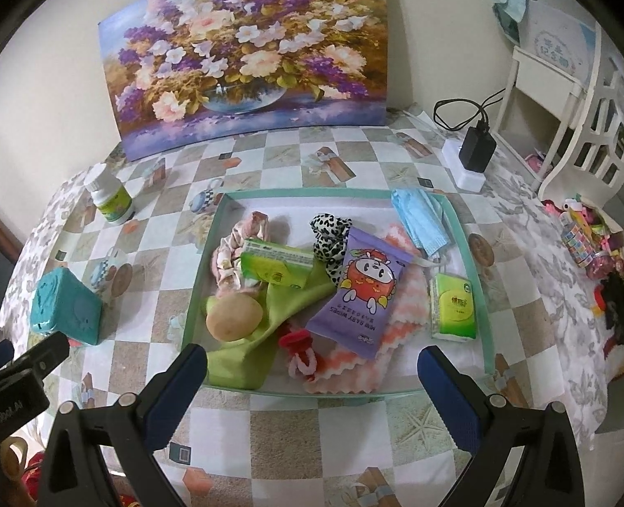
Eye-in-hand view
Can you tell if the beige sponge at 233,317 is more than 500 millimetres away from the camera? Answer yes or no.
No.

Compute the depth of the power strip at 468,180 in camera coordinates. Don't use digits.
Three hundred forty-five millimetres.

From where this photo was taken, how far away is the purple wipes pack at 363,294? Don't use digits.
Two hundred one millimetres.

Could you estimate how much farther the green-rimmed tray at 463,246 is from the camera than point 218,354? Don't use digits.
Sixty-four millimetres.

Looking at this photo, would you say the flower painting at 244,64 is nearer to the camera than the striped pink cloth at 404,323? Answer yes or no.
No.

How far is the green-rimmed tray at 463,246 away from the green cloth at 268,317? Don't use digits.
Two hundred thirty millimetres.

Tell me the distance from the viewpoint to the green cloth at 268,317. Don't use digits.
Two hundred nine millimetres.

Estimate the camera's range to point 346,356. Don't use digits.
Two hundred millimetres.

